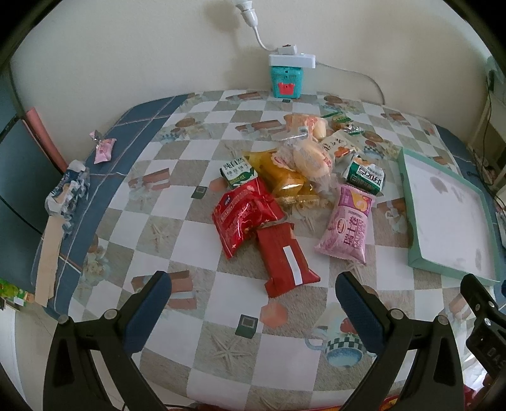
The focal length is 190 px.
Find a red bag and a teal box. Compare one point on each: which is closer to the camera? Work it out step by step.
Red bag: pixel (248, 206), depth ≈ 21.7 cm
Teal box: pixel (287, 79), depth ≈ 38.5 cm
Depths: 21.7 < 38.5
Closer: red bag
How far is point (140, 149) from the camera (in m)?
0.38
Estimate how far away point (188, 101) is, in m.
0.48
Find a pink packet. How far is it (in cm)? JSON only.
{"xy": [343, 240], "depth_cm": 19.9}
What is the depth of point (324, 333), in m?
0.17
